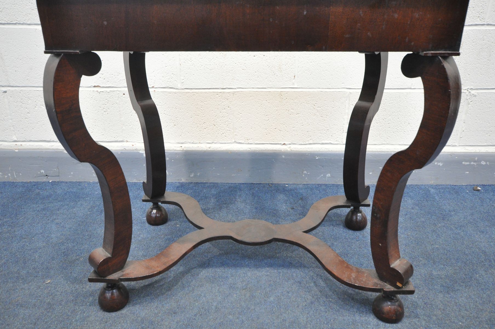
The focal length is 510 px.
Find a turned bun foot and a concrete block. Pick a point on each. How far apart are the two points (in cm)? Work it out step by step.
Turned bun foot: pixel (112, 297), depth ~ 115.5 cm
Concrete block: pixel (289, 117), depth ~ 180.6 cm
Difference in the image plane ~ 65.4 cm
Depth difference = 180.6 - 115.5 = 65.1 cm
Distance = sqrt(difference in the image plane**2 + depth difference**2) = sqrt(65.4**2 + 65.1**2) = 92.3 cm
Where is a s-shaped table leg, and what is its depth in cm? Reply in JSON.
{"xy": [402, 168], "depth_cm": 104.4}
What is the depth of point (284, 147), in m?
1.85
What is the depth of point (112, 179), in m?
1.11
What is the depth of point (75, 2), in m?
0.97
